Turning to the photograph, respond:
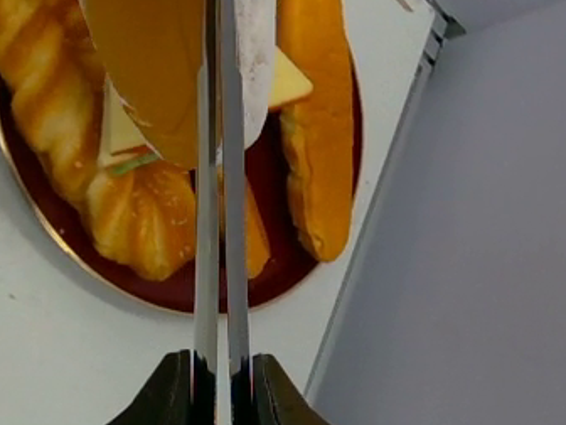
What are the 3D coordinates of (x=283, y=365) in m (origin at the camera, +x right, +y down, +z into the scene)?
(0.000, 0.119, 0.512)

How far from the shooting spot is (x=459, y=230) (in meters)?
0.577

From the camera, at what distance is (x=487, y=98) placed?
64.9cm

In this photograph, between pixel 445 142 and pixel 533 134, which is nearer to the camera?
pixel 533 134

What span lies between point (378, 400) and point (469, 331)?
91 mm

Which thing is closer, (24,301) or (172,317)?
(24,301)

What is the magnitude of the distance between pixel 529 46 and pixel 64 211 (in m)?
0.470

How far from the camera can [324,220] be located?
0.489 metres

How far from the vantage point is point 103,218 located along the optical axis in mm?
380

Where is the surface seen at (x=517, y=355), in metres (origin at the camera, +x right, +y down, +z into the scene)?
(0.164, 0.100, 0.473)

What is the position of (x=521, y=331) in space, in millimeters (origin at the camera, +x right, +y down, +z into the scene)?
(169, 85, 482)

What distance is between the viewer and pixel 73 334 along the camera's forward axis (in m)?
0.403

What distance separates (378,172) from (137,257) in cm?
27.7

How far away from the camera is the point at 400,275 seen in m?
0.594

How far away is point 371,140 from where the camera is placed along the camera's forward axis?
1.985 ft

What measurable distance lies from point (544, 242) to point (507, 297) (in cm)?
5.0

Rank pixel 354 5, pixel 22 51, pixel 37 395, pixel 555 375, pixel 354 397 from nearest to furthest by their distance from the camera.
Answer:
pixel 22 51, pixel 37 395, pixel 555 375, pixel 354 397, pixel 354 5

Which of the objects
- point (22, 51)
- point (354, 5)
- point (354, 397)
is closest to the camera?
point (22, 51)

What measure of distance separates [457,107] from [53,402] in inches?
18.62

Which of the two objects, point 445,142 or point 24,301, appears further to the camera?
point 445,142

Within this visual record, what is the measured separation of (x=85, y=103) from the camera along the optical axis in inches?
14.51

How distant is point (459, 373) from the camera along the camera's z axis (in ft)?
1.626

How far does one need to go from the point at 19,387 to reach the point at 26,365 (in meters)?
0.013
